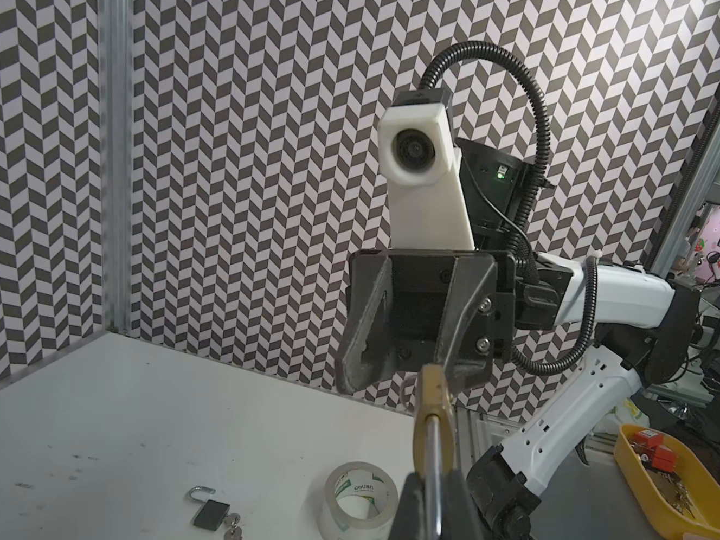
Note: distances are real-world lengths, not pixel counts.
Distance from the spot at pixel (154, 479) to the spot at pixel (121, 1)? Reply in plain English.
Just about 68.9 centimeters.
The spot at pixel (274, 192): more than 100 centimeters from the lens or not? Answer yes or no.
no
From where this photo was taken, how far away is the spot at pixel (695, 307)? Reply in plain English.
Around 35.9 centimeters.
